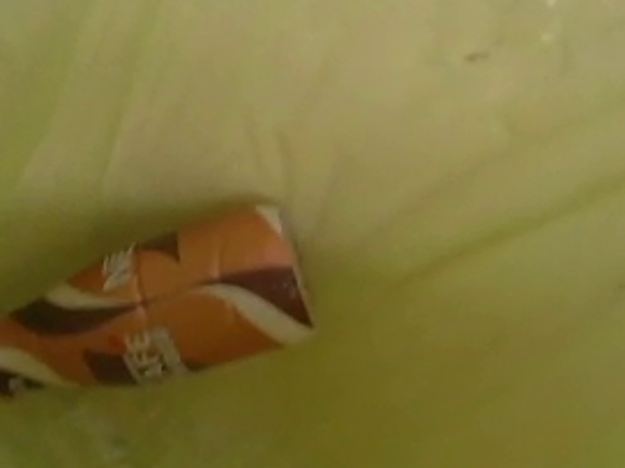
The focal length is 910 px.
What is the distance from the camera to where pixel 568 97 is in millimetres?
312

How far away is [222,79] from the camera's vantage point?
0.332m

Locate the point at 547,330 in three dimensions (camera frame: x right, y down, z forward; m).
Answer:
(0.085, 0.035, 0.333)

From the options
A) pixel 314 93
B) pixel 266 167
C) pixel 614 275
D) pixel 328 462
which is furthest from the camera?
pixel 328 462

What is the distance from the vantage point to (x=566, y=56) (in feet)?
1.006

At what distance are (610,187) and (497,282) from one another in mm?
59

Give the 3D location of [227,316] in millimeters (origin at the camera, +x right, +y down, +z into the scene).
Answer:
(-33, 32, 353)

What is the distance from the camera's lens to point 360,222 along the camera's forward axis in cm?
37.6

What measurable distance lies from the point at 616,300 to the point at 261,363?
0.183 m

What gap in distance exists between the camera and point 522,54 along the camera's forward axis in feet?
1.029

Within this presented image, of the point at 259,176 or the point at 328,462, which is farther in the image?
the point at 328,462

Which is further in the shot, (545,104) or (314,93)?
(314,93)

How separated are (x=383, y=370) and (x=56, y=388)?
151mm

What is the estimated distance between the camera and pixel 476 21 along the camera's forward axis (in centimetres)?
31.3

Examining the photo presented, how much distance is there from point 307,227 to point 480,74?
10.3cm

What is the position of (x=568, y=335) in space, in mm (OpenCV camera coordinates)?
(90, 35, 326)

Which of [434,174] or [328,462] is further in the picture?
[328,462]

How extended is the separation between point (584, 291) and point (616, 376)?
3.1 cm

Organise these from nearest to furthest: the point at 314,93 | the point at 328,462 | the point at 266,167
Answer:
the point at 314,93, the point at 266,167, the point at 328,462

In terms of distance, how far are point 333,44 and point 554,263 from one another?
0.112 metres

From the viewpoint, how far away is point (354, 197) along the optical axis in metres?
0.371

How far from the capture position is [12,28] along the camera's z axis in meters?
0.251

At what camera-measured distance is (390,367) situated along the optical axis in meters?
0.388
